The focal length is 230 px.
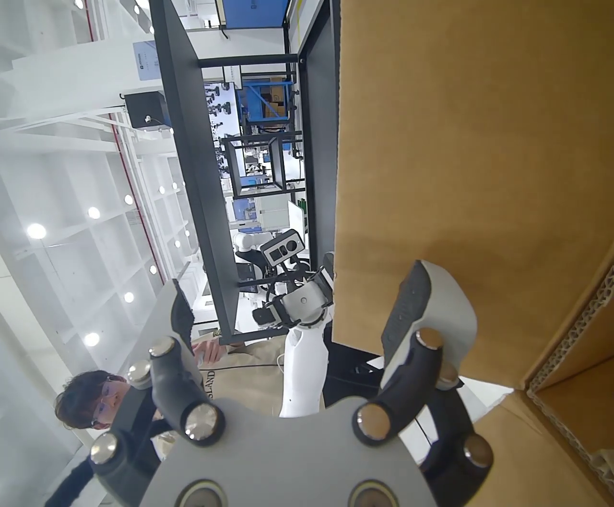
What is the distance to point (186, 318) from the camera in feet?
0.341

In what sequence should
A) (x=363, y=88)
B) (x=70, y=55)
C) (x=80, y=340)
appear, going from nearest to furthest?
(x=363, y=88) → (x=70, y=55) → (x=80, y=340)

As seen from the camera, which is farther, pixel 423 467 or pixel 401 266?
pixel 401 266

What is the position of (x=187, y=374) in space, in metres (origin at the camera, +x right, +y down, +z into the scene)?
(-0.037, 0.039, 0.074)

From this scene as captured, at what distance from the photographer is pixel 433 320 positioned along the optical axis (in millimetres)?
76

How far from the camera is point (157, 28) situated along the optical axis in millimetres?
374

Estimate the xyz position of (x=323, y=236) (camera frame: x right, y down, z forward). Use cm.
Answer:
(6.9, -5.2, 74.7)

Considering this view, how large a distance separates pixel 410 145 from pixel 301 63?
0.751 metres

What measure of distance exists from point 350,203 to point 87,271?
15.667ft

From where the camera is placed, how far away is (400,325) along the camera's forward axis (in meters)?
0.086

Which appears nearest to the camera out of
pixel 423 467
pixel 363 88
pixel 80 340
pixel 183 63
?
pixel 423 467

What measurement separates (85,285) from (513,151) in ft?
15.747

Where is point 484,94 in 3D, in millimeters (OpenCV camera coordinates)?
(74, -64, 85)

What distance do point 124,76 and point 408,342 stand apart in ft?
12.639

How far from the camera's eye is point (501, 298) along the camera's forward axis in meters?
0.114

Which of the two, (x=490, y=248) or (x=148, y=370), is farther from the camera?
(x=490, y=248)

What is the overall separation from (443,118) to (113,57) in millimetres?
3906

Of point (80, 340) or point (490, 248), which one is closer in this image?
point (490, 248)

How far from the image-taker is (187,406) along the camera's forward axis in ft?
0.204

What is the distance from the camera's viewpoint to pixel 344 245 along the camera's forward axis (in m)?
0.132

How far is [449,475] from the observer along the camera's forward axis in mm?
56

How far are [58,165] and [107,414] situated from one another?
4078 millimetres

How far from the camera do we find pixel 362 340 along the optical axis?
0.523 feet
